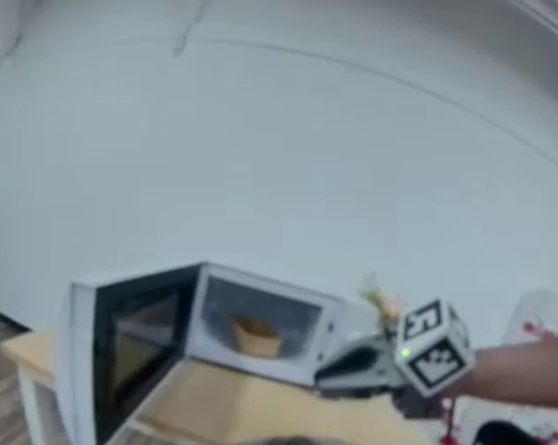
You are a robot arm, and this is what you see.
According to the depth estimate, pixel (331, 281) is 1.31 meters from the camera.
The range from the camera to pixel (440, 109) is 1.38 meters.
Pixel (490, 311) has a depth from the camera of 1.23 meters.
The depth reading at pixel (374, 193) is 1.34 meters.
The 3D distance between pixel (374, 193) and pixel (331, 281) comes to 0.49 meters.
